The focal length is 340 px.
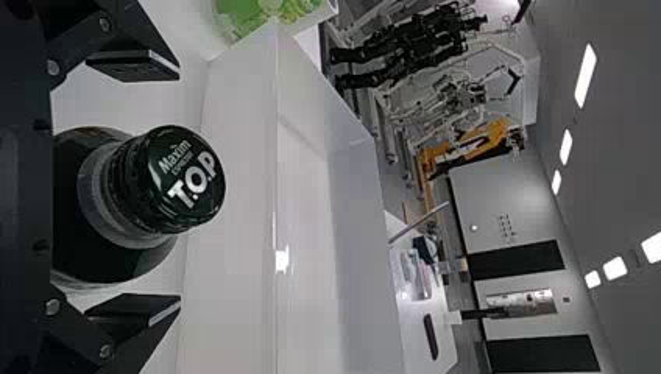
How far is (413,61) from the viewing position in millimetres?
2975

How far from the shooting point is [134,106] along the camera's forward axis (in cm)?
25.9

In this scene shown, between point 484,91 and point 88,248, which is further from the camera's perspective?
point 484,91

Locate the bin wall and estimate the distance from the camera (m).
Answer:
(242, 226), 0.244 m

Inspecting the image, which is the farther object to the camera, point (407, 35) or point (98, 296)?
point (407, 35)

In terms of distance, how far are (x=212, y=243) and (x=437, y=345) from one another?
1306mm

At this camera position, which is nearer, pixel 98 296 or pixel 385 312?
pixel 98 296

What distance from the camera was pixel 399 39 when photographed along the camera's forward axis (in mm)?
2797

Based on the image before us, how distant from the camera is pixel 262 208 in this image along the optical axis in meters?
0.240

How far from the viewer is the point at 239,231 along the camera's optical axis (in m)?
0.244

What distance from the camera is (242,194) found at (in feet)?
0.839

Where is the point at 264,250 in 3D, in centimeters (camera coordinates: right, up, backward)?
(-4.8, -4.3, -22.7)

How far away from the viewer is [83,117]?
22.0 centimetres

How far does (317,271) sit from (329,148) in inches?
7.92

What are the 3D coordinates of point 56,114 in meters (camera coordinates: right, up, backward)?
(-0.171, 0.044, -0.206)

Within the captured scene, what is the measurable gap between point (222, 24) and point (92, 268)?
0.337m

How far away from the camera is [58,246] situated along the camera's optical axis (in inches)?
4.54

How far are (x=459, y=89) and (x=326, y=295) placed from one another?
12.082 feet
